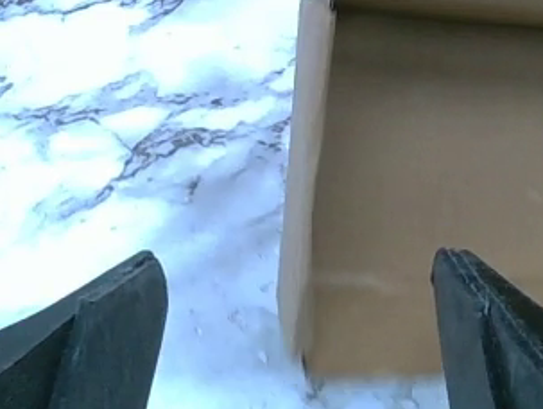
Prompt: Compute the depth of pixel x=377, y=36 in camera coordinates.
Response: 7.7 inches

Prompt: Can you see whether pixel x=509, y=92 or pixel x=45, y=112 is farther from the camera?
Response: Pixel x=45, y=112

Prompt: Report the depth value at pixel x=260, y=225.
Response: 10.3 inches

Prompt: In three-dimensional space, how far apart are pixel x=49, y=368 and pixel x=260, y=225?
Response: 6.8 inches

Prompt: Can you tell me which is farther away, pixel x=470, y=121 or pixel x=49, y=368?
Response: Pixel x=470, y=121

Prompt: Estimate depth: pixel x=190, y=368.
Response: 9.6 inches

